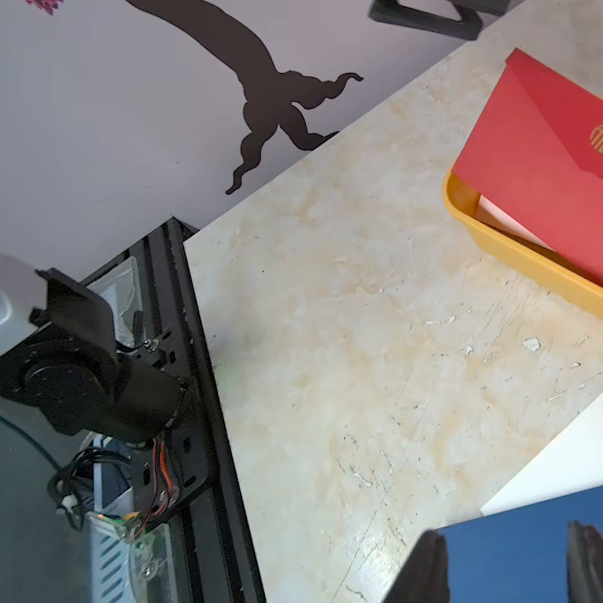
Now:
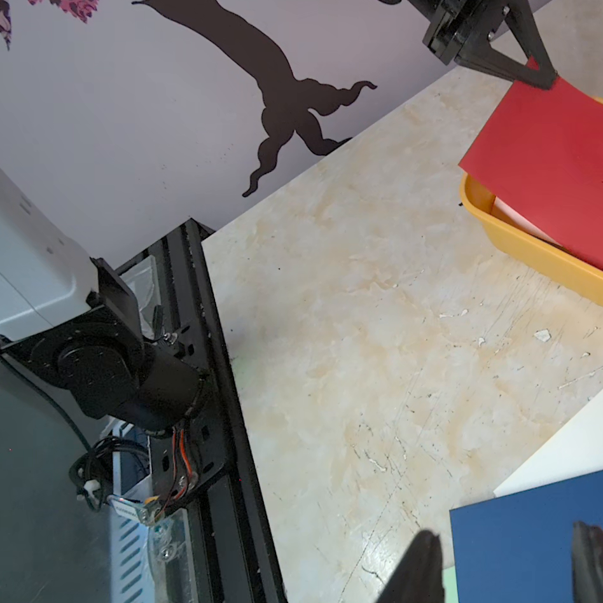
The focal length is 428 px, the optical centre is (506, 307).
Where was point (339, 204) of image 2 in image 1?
[324, 203]
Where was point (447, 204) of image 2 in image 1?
[435, 204]
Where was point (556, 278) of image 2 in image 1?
[546, 285]
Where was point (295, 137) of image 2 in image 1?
[279, 132]
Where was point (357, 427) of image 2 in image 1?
[342, 440]
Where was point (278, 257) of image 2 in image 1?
[261, 259]
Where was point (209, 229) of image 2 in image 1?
[192, 228]
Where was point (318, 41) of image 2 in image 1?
[300, 31]
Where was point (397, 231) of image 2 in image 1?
[384, 233]
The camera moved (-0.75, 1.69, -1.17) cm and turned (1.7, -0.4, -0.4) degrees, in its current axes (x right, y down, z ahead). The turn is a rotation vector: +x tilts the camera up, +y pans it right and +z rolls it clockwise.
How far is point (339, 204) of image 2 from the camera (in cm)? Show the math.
In image 1: (324, 203)
Lens distortion: small, but non-square pixels can throw off triangulation
Estimated depth ~ 54.5 cm
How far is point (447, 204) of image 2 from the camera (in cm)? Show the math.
In image 1: (435, 204)
Lens distortion: small, but non-square pixels can throw off triangulation
Estimated depth ~ 48.7 cm
